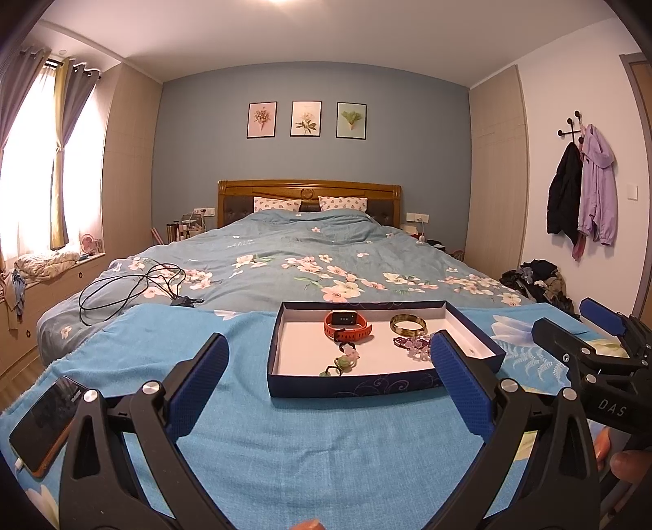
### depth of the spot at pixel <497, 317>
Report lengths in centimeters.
41.5

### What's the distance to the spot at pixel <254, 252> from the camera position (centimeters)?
101.6

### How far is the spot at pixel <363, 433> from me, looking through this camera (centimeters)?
19.2

